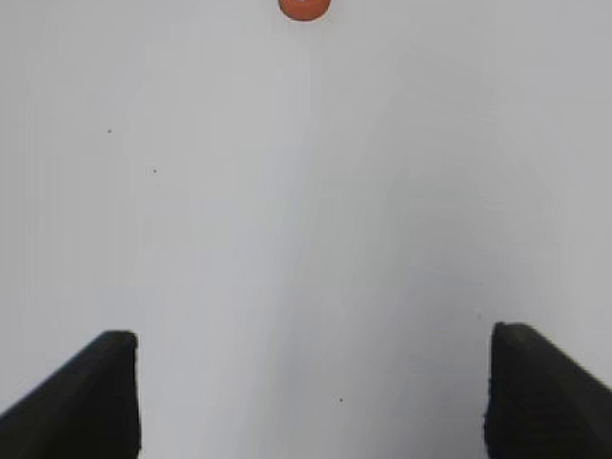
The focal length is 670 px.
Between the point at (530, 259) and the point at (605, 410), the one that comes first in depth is the point at (605, 410).
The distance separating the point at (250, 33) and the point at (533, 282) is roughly 8in.
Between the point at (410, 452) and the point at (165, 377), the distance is 4in.
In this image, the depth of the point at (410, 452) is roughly 11in.
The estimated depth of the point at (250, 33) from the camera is 14in.
